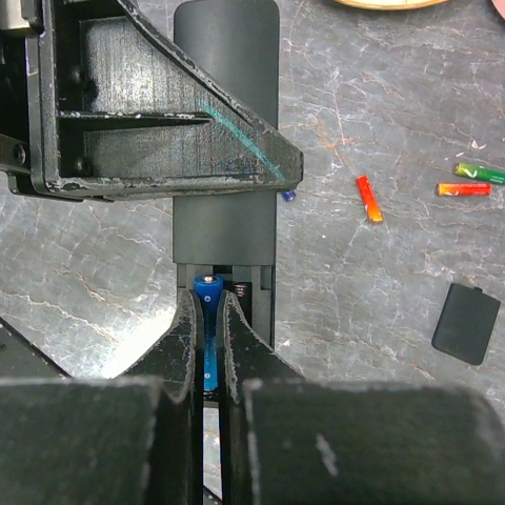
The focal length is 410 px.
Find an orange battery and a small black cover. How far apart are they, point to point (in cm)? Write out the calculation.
Orange battery: at (374, 215), depth ≈ 34.9 cm
Small black cover: at (463, 331), depth ≈ 32.0 cm
Offset in the image plane ≈ 11.2 cm
Depth offset = 34.9 - 32.0 = 2.9 cm
Straight-line distance = √(offset in the image plane² + depth offset²) = √(11.2² + 2.9²) = 11.6 cm
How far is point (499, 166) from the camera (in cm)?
36.2
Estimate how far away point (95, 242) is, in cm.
36.9
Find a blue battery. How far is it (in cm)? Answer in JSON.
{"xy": [208, 286], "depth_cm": 14.4}
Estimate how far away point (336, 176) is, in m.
0.371
